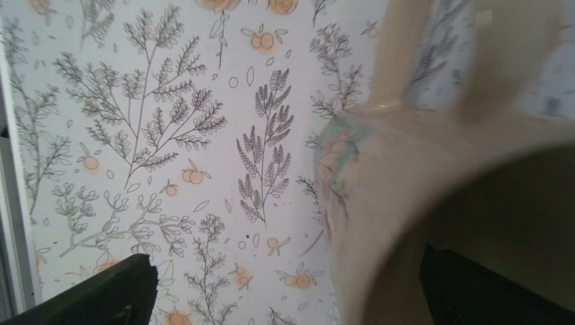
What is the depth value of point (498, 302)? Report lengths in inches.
2.6 inches, roughly.
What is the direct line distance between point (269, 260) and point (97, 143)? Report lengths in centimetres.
About 14.5 centimetres.
